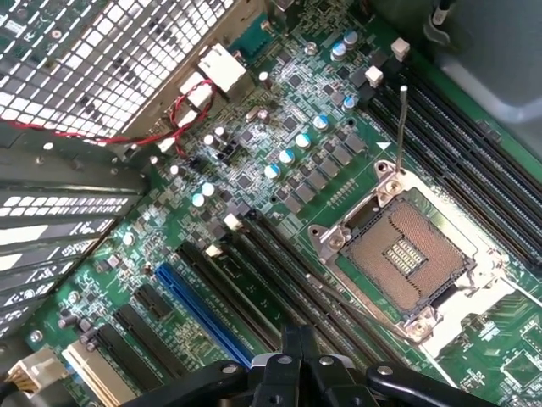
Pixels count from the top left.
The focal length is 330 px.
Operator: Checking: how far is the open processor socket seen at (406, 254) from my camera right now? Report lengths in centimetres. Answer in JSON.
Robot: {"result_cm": 20.0}
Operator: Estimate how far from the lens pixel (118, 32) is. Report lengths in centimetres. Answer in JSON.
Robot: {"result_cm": 13.4}
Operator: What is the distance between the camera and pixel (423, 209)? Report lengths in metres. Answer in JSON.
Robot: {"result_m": 0.198}
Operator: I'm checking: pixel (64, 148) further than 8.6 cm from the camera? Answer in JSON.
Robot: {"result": true}
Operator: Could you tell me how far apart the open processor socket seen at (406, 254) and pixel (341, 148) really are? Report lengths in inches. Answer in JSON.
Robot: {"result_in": 2.9}
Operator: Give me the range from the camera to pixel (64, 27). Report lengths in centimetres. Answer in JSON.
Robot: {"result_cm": 11.6}
